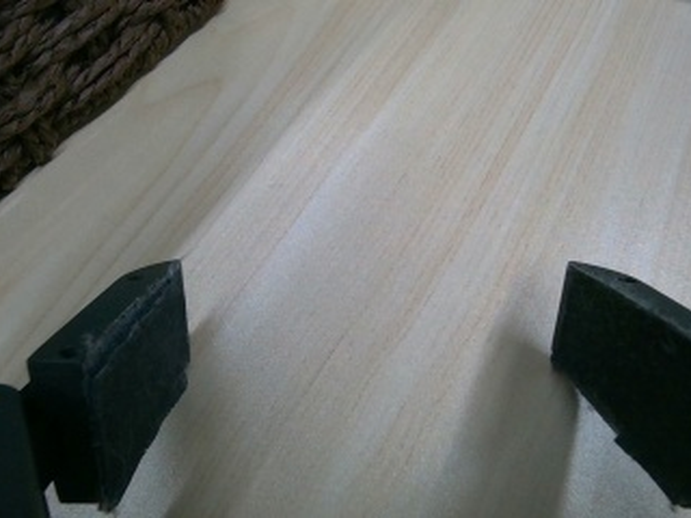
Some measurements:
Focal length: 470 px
1. How far away from the viewer does pixel [579, 348] sit? Answer in centimeters. A rough figure will do. Answer in JSON.
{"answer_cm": 9}
2. Could you work out the distance between pixel [655, 387] and pixel [530, 139]? Answer in centimeters. A rough figure will do. Answer in JSON.
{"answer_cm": 8}
3. I need to know: is pixel [491, 108] over 32 centimetres from the camera? Answer in JSON.
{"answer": false}
4. Which one is more distant from the lens: pixel [655, 387] or pixel [530, 139]? Answer in JSON.
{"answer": "pixel [530, 139]"}
5. is the camera less than 20 centimetres away from pixel [437, 447]
Answer in JSON.
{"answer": true}
